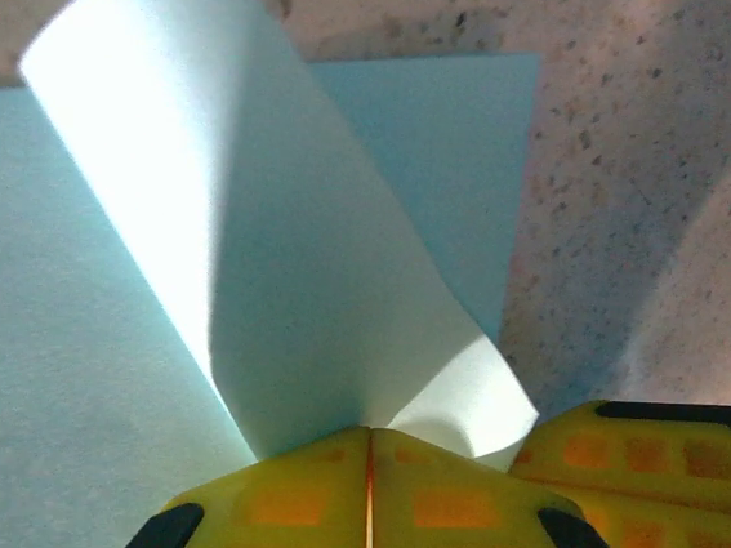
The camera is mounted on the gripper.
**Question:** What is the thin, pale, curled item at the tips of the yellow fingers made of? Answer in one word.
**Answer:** Paper

**Question:** Calculate the distance from pixel (487,388) to the sheet near (66,350). Report lengths in cm. Roughly is fine. Digits only.
**Answer:** 8

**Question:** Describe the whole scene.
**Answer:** A yellow gripper with black parts reaches in from the bottom of the view, at the edge of a pale, curled strip. Beneath the strip lies a flat light blue sheet on a speckled, pinkish-beige surface. Bright light falls across parts of the scene, leaving other areas in shadow.

**Question:** what depth is the sheet near (66,350) at
Report lengths in cm. Roughly is fine. Digits only.
**Answer:** 6

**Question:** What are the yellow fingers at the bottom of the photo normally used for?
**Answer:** Gripping and holding objects

